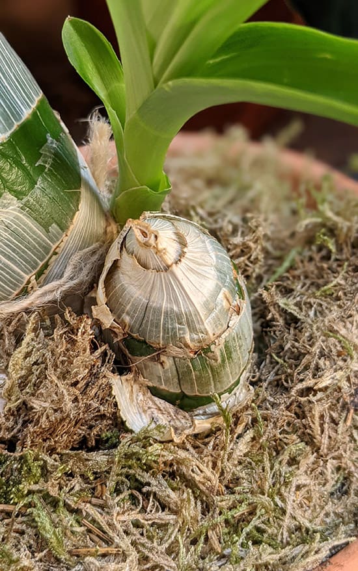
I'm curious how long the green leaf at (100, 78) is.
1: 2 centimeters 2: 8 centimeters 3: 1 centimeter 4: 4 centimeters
4
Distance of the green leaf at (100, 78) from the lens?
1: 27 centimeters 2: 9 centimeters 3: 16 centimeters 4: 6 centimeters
3
